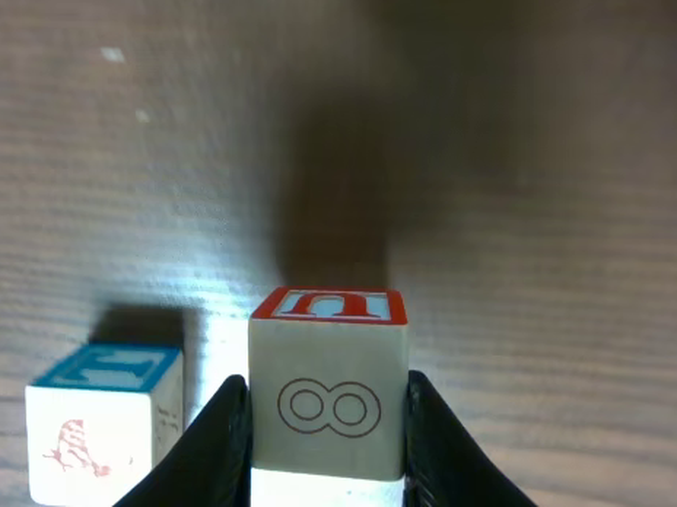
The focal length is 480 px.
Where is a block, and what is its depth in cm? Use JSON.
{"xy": [327, 334], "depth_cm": 8.7}
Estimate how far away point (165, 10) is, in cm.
12.6
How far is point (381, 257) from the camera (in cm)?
13.5
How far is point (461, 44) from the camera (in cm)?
12.7
